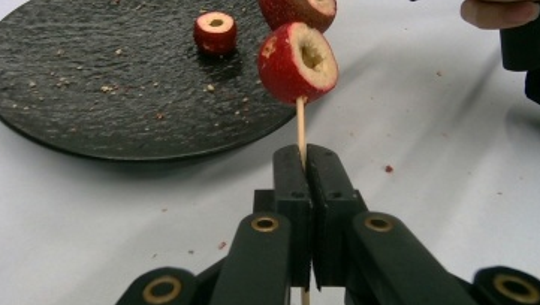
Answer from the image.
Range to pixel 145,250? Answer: About 5.8 inches
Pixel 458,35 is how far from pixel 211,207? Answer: About 11.4 inches
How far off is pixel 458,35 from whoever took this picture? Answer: About 12.1 inches
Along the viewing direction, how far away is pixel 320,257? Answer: About 3.1 inches
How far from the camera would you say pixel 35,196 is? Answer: About 6.2 inches
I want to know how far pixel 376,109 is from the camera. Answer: About 8.9 inches
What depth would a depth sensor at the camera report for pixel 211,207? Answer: About 6.5 inches
